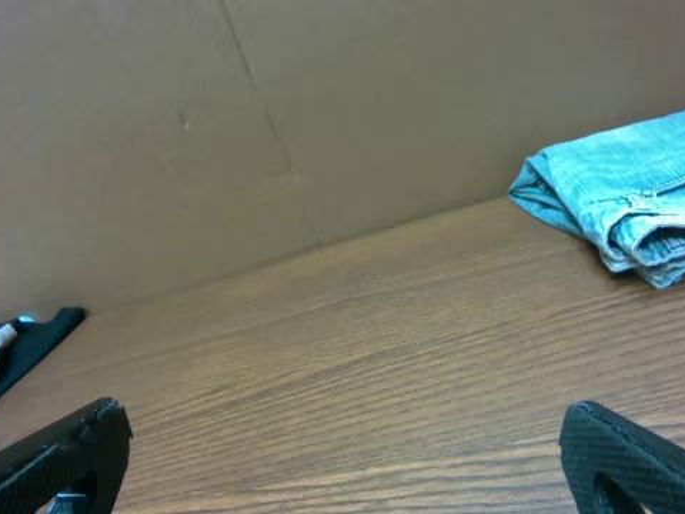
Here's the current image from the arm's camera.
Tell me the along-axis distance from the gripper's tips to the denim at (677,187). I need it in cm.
Looks like 30.2 centimetres.
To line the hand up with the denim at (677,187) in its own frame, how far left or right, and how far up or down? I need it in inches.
Move 10.9 inches to the right and 1.4 inches down.
